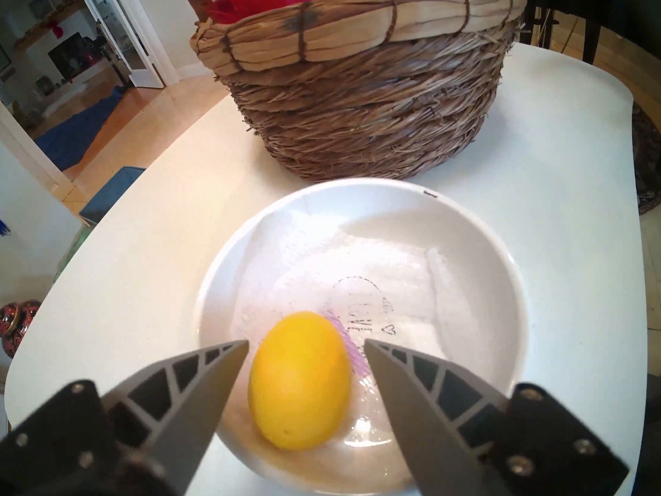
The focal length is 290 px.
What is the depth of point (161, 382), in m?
0.080
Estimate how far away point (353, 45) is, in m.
0.123
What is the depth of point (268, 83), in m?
0.154
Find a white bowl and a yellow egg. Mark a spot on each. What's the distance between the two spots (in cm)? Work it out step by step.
White bowl: at (495, 265), depth ≈ 11.4 cm
Yellow egg: at (299, 381), depth ≈ 10.4 cm
Gap in the image plane ≈ 9.1 cm
Depth gap = 11.4 − 10.4 = 1.0 cm
Total distance = √(gap in the image plane² + depth gap²) = √(9.1² + 1.0²) = 9.2 cm
